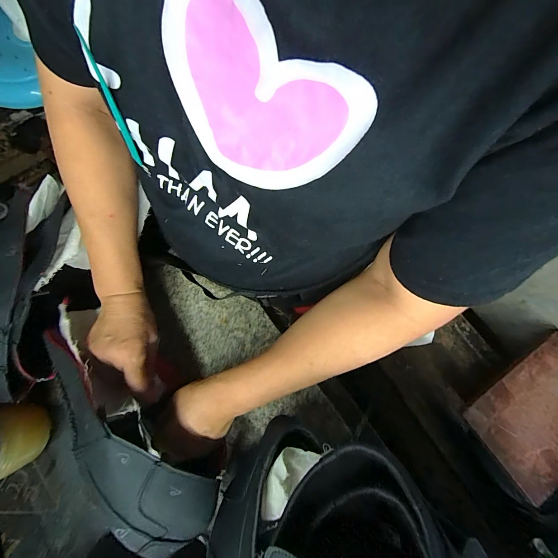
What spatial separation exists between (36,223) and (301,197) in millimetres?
351

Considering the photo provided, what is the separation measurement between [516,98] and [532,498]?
2.445ft

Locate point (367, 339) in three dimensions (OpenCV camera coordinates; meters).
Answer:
(0.078, 0.052, 0.275)

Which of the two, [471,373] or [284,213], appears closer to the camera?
[284,213]

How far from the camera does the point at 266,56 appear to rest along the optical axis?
0.434 ft

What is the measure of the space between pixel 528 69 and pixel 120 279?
1.210ft

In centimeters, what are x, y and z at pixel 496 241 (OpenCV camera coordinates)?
(11.9, -2.2, 16.9)

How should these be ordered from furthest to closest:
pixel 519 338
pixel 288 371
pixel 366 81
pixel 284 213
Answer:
pixel 519 338, pixel 288 371, pixel 284 213, pixel 366 81

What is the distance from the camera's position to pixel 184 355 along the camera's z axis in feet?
1.394

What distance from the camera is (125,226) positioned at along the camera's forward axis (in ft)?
1.070

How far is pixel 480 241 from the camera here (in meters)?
0.174

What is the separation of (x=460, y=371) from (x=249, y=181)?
2.450ft

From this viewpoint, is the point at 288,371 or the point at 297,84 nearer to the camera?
the point at 297,84

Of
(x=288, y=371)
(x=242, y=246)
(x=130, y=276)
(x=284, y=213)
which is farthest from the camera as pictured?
(x=130, y=276)

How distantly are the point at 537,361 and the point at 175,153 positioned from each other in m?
0.785

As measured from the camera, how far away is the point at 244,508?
304 mm

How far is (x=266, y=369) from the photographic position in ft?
1.033

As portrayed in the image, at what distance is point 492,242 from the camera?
0.170 m

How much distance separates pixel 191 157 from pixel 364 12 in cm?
13.9

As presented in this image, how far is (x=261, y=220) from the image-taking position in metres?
0.215

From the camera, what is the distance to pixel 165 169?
25.1 centimetres

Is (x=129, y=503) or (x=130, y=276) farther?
(x=130, y=276)

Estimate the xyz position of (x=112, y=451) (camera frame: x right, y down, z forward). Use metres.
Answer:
(-0.153, 0.156, 0.276)
